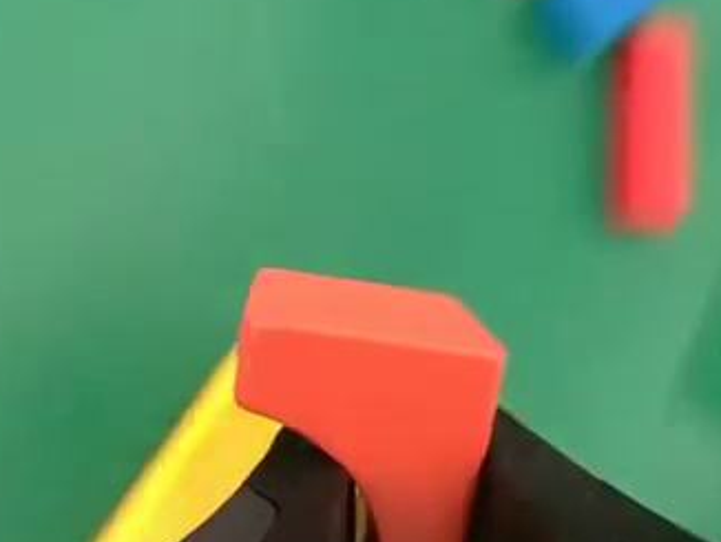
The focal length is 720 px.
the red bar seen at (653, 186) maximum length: 8.3 centimeters
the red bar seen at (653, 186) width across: 2.9 centimeters
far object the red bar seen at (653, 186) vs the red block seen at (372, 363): The red bar
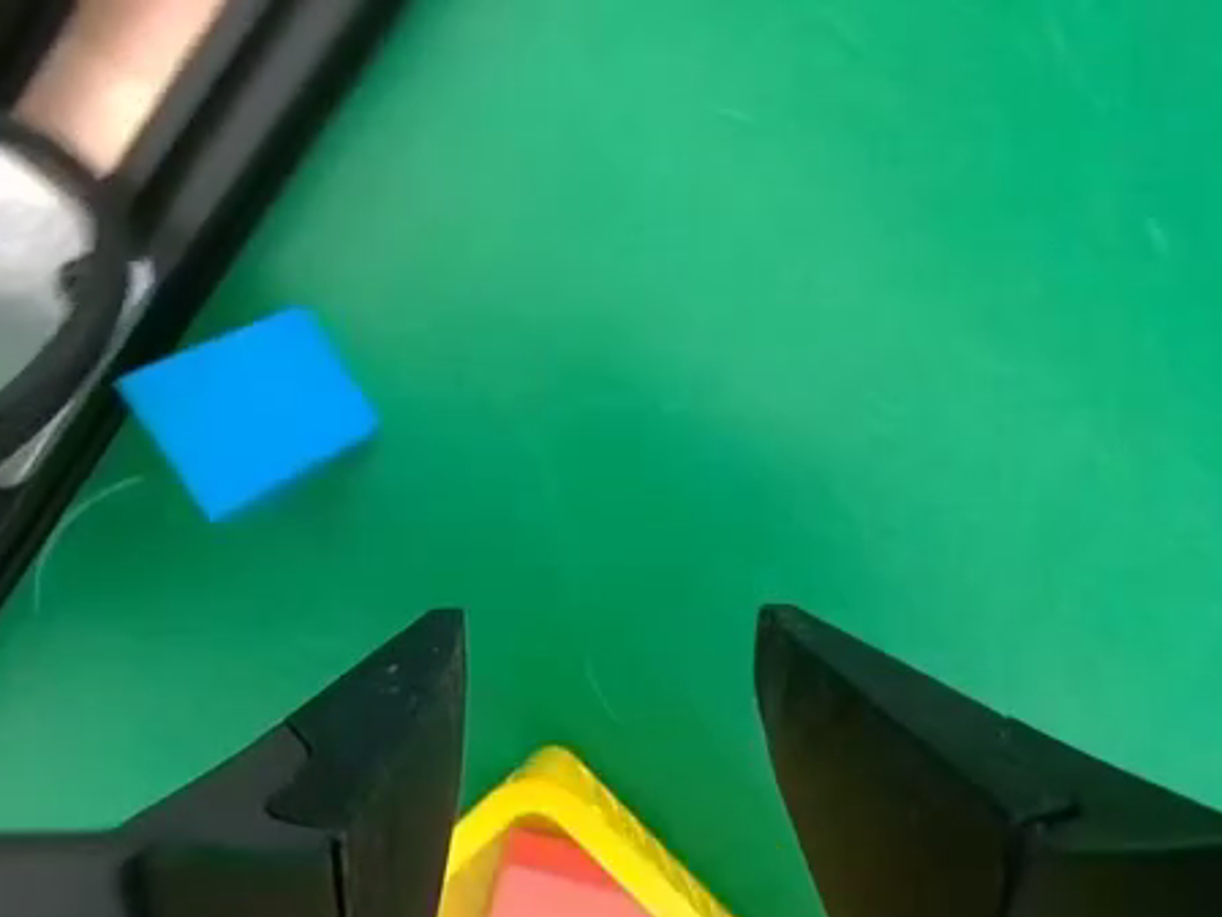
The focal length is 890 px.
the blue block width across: 3.5 centimeters
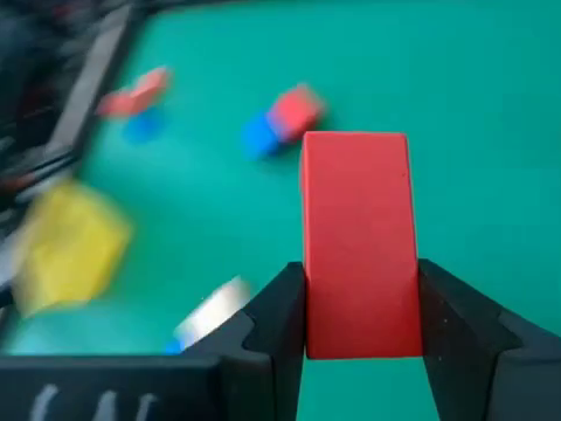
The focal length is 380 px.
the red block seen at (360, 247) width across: 2.7 centimeters
